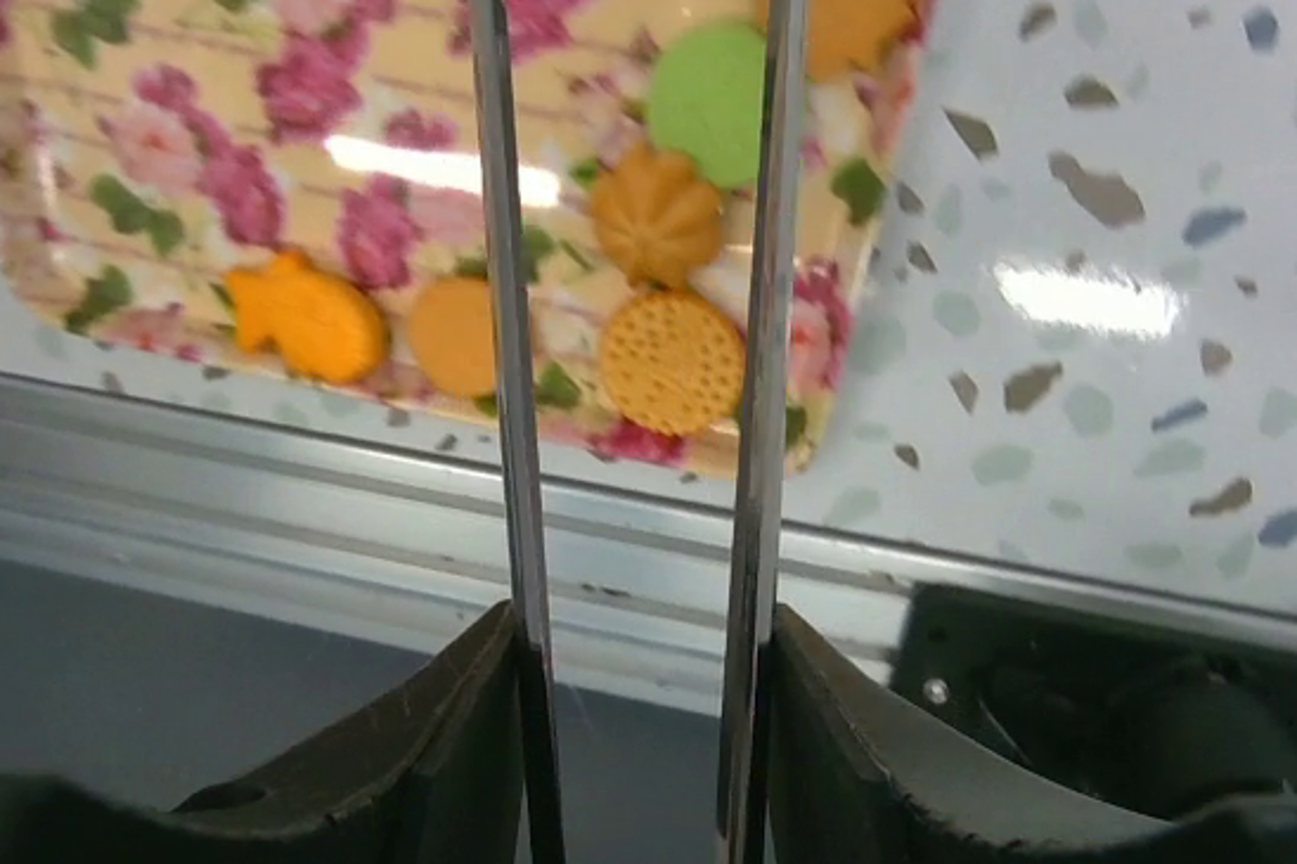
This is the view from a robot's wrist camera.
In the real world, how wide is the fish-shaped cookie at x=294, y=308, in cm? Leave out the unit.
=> 3.4
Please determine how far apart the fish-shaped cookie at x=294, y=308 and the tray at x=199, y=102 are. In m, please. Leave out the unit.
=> 0.071
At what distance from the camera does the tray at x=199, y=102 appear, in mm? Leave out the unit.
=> 300
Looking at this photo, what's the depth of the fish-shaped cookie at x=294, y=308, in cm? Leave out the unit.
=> 31.0
